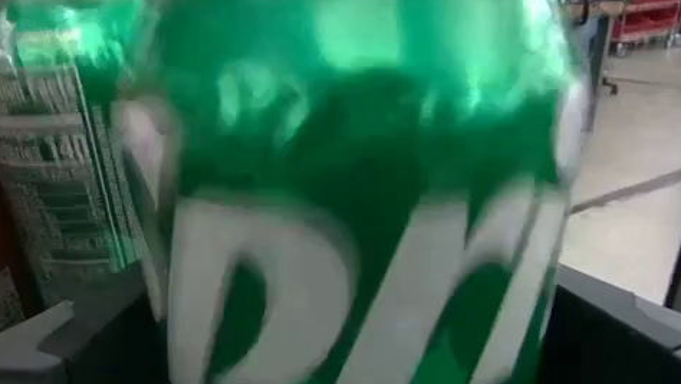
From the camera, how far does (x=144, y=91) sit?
0.06 m

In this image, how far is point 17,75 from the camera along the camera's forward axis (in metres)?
0.10

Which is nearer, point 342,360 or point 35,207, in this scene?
point 342,360

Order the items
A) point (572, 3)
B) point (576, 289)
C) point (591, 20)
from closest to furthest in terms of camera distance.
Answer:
1. point (576, 289)
2. point (572, 3)
3. point (591, 20)

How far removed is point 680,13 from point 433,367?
18.367 ft

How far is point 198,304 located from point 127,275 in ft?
0.09

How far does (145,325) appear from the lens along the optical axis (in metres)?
0.08

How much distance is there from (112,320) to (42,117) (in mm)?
60

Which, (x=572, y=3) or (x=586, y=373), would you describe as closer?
(x=586, y=373)

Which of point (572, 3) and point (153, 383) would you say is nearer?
point (153, 383)

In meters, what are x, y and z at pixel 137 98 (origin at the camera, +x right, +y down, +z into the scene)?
(-0.027, -0.012, 0.060)

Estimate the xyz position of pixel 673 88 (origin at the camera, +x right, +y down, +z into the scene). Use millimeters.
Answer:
(2649, -829, 3912)

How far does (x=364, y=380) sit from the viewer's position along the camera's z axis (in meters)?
0.06

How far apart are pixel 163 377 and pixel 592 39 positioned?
3.56 metres

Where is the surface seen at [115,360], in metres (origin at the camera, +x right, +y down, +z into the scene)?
(-0.033, 0.025, 0.067)

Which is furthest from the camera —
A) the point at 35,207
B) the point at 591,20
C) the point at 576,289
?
the point at 591,20

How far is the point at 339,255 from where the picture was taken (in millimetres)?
56

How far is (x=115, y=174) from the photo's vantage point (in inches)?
4.23

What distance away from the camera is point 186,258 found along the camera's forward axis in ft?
0.19

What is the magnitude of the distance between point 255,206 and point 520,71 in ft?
0.12

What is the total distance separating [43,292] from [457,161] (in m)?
0.12

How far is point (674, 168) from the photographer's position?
254.8cm

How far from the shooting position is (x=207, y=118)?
0.178 ft
